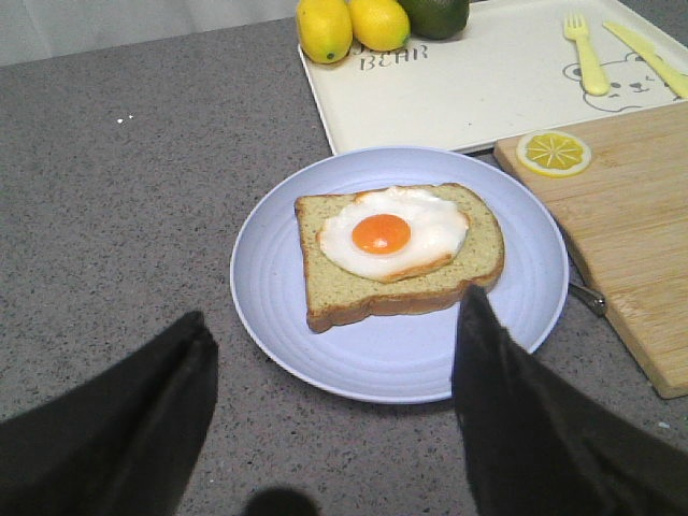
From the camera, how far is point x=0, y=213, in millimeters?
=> Point x=0, y=213 sits about 472 millimeters away.
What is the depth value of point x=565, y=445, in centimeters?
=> About 7.4 centimeters.
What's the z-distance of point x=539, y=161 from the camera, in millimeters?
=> Roughly 426 millimeters from the viewpoint.
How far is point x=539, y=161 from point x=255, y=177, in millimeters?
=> 242 millimeters
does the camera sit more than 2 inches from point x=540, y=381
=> Yes.
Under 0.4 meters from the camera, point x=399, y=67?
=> No.
